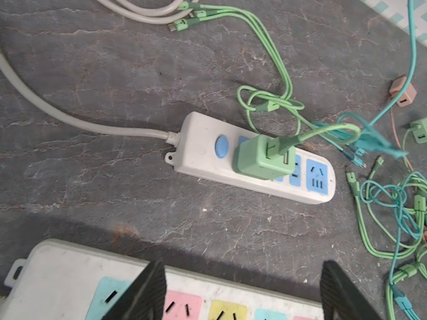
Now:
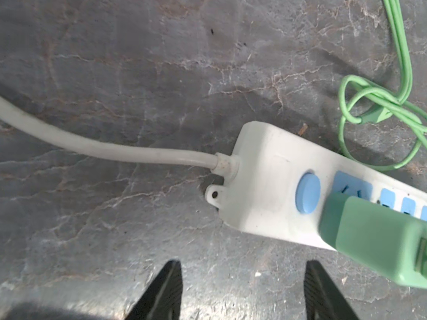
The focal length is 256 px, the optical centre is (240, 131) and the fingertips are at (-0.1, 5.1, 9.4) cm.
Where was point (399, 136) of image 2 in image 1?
[293, 126]
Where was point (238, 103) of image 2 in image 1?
[180, 109]
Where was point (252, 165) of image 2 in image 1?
[186, 132]
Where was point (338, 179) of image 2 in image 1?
[241, 139]
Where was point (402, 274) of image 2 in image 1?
[259, 159]
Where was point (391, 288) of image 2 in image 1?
[309, 227]
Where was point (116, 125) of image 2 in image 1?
[111, 122]
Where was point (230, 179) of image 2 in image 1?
[177, 146]
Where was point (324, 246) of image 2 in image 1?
[240, 181]
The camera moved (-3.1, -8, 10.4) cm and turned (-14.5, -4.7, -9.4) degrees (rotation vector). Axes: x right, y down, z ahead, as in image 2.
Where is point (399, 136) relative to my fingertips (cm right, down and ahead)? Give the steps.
In image 1: (293, 126)
Lens distortion: small
With the camera's turn undone = (293, 126) rotated by (14.5, 4.7, 9.4) degrees = (323, 70)
Parallax in x = 323 − 399 = -76 px
Pixels from centre = 323 − 240 = 83 px
Depth = (focal length × move right − pixels from centre × move ahead) ÷ parallax = (256 × (-3.1) − 83 × 10.4) ÷ (-76) = (-793.6 − 863.2) ÷ (-76) = -1656.8 ÷ (-76) = 21.8 cm
Right of the camera = (x − centre x) × depth ÷ focal length = (399 − 240) × 21.8 ÷ 256 = 13.5 cm
Down from the camera = (y − centre y) × depth ÷ focal length = (136 − 131) × 21.8 ÷ 256 = 0.4 cm
Offset = (right, down, depth) − fingertips = (13.5, 0.4, 21.8) − (-0.1, 5.1, 9.4) = (13.6, -4.7, 12.4) cm
If I closed now, would that point be between the fingertips? no
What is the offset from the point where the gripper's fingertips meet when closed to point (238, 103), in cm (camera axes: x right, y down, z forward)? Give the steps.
In image 1: (180, 109)
Lens distortion: small
With the camera's turn undone = (180, 109) rotated by (14.5, 4.7, 9.4) degrees = (209, 33)
Parallax in y = 33 − 103 = -70 px
Pixels from centre = 33 − 131 = -98 px
Depth = (focal length × move down − pixels from centre × move ahead) ÷ parallax = (256 × (-8) − (-98) × 10.4) ÷ (-70) = (-2048 − (-1019.2)) ÷ (-70) = -1028.8 ÷ (-70) = 14.7 cm
Right of the camera = (x − centre x) × depth ÷ focal length = (238 − 240) × 14.7 ÷ 256 = -0.1 cm
Down from the camera = (y − centre y) × depth ÷ focal length = (103 − 131) × 14.7 ÷ 256 = -1.6 cm
Offset = (right, down, depth) − fingertips = (-0.1, -1.6, 14.7) − (-0.1, 5.1, 9.4) = (0.0, -6.7, 5.3) cm
If I closed now, would that point be between the fingertips? no
